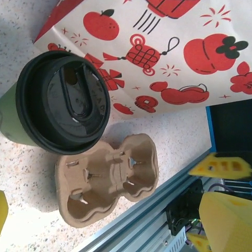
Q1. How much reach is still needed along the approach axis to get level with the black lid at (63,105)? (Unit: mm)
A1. Approximately 77 mm.

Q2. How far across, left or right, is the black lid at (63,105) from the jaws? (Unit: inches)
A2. Left 1.2 in.

